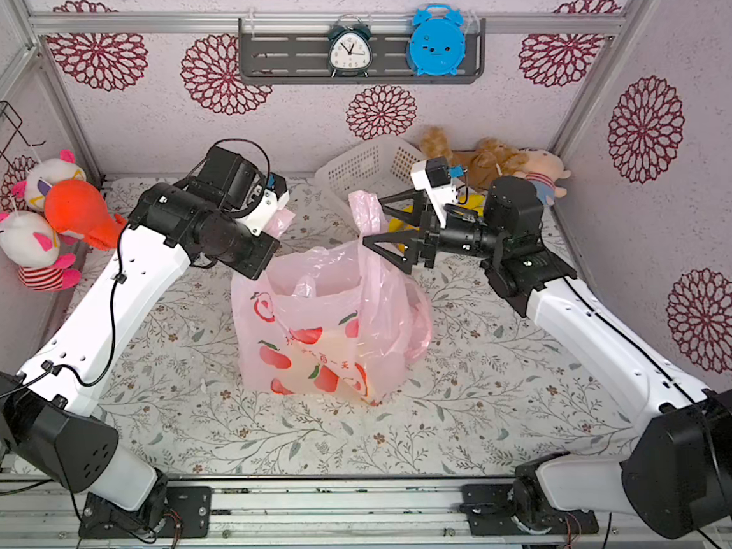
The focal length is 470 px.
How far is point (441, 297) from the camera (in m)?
1.01
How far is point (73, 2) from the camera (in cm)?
93.2
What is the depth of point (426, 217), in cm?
65.4
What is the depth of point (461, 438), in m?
0.83
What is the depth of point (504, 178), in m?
0.62
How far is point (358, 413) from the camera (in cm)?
86.0
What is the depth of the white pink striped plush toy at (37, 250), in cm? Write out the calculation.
Endpoints: (16, 264), (58, 236)
True size ≈ 9.1 cm
Size in the image = √((58 − 16)² + (264 − 236)²) = 50 px
Distance from the camera = focal length × true size ÷ size in the image = 470 × 9.1 ÷ 50 = 85.5 cm
